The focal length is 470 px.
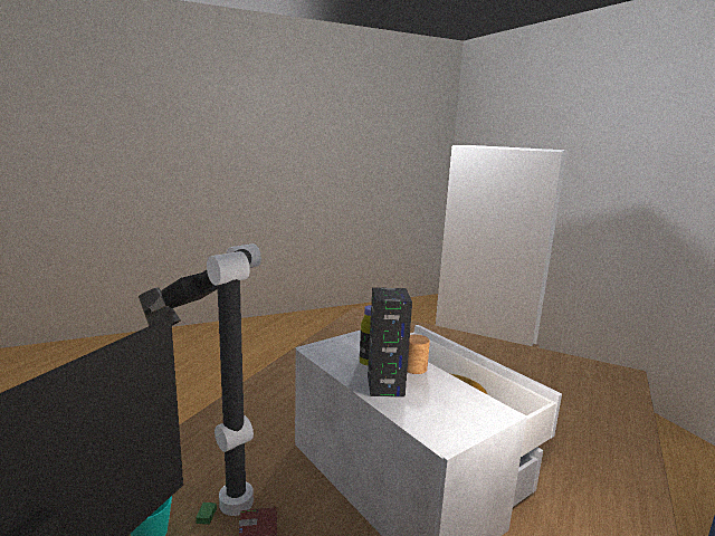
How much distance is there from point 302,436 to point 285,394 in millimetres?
278

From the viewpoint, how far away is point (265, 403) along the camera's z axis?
4.552ft

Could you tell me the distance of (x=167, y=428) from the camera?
830mm

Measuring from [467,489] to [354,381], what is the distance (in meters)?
0.30

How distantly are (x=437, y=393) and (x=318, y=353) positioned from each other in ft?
0.99

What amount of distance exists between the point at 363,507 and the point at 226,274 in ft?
1.87

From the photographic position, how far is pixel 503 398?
1.13 m

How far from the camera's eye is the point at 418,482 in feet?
2.74

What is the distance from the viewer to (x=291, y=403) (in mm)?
1393

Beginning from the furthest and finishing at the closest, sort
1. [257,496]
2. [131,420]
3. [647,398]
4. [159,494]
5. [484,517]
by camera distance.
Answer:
[647,398] > [257,496] > [484,517] > [159,494] > [131,420]

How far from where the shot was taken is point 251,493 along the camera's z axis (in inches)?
39.51

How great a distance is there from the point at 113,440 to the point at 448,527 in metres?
0.57

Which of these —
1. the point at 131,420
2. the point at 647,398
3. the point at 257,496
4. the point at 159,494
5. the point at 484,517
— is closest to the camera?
the point at 131,420

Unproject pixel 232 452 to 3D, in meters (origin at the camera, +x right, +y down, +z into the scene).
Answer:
(-0.251, 0.372, 0.954)

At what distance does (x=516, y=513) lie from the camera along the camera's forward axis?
102.2 cm

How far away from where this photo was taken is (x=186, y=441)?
1.21 m

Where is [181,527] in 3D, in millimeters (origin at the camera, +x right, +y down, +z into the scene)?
(-353, 521, 950)

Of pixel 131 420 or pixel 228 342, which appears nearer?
pixel 131 420

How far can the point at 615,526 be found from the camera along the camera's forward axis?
99.8cm

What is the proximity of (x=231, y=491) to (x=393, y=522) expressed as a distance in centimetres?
33.8

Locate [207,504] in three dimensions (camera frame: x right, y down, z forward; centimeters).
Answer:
(-31.4, 49.4, 99.0)

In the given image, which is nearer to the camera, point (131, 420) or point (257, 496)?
point (131, 420)

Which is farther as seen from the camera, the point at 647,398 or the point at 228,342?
the point at 647,398
